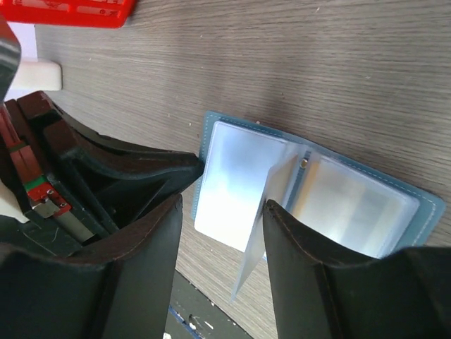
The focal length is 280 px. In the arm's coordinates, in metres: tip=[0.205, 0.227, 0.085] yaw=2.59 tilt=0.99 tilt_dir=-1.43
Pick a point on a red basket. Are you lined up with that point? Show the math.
Red basket: pixel (88, 13)
Where the gripper would land if lowered straight down: (290, 182)
Offset right in the image ~ -0.196 m
Offset up in the image ~ 0.146 m
Image right, in the arm's axes = (cos(yaw), sin(yaw)) = (cos(2.59), sin(2.59)) = (-0.852, 0.524)
Image up, in the arm's axes = (-sin(yaw), cos(yaw)) = (-0.524, -0.852)
Move = offset right * image right + offset up * image up = -0.196 * (-0.852, 0.524) + 0.146 * (-0.524, -0.852) = (0.090, -0.227) m
Goal = tip + move = (0.205, 0.227) + (0.090, -0.227) = (0.295, 0.000) m
Length of the move = sqrt(0.090**2 + (-0.227)**2) = 0.244 m
Lined up (within 0.02 m)? 0.244 >= 0.02, so no
